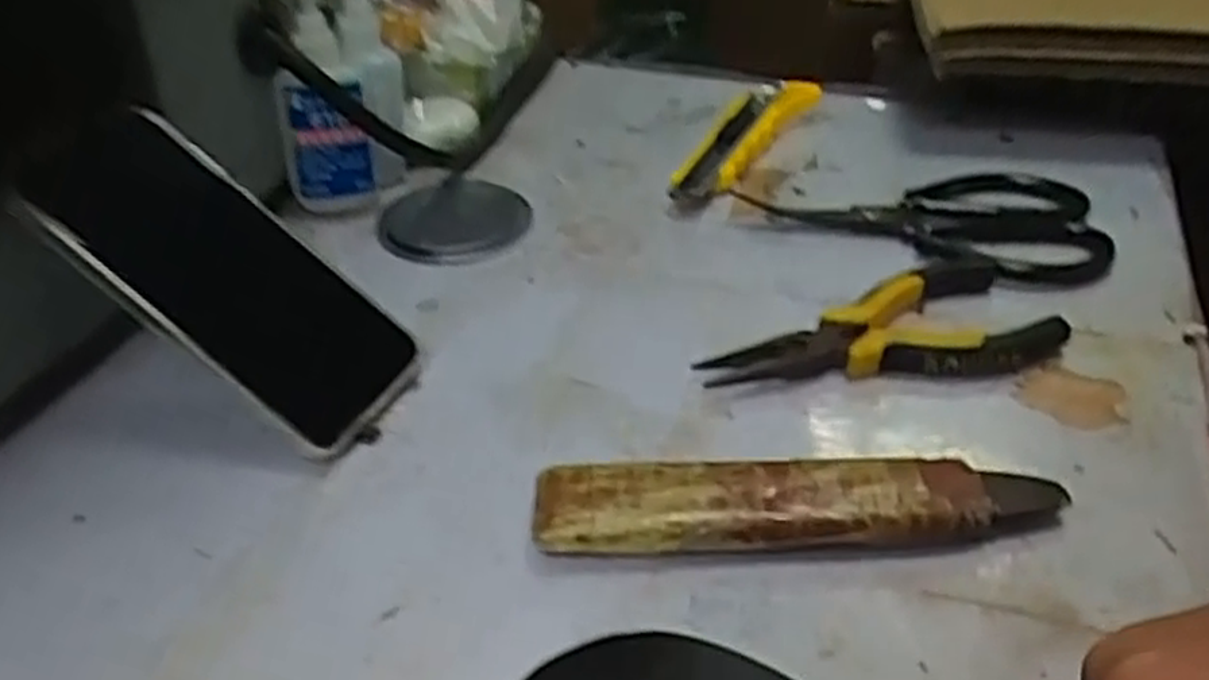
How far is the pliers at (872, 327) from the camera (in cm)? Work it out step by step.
Edges: (694, 364), (1057, 352)
Actual size across the view ≈ 15.8 cm
Size in pixels = √((1057 − 694)² + (364 − 352)²) = 363 px
Focal length ≈ 1010 px
Distance from the camera = focal length × actual size ÷ size in pixels = 1010 × 15.8 ÷ 363 = 44.0 cm
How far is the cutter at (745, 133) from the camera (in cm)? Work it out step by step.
Edges: (677, 199), (798, 80)
Actual size across the view ≈ 10.0 cm
Size in pixels = √((798 − 677)² + (199 − 80)²) = 170 px
Distance from the camera = focal length × actual size ÷ size in pixels = 1010 × 10.0 ÷ 170 = 59.4 cm
